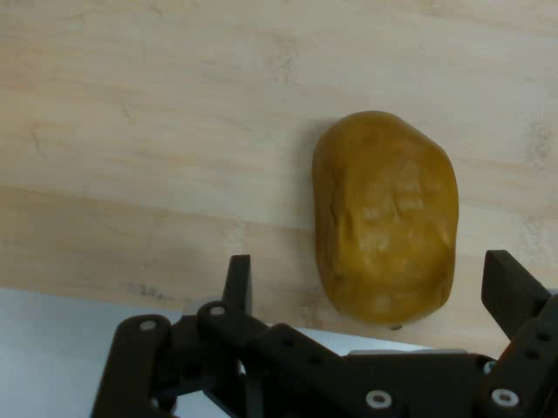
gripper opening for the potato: 2 in.
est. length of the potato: 3 in.
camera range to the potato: 8 in.
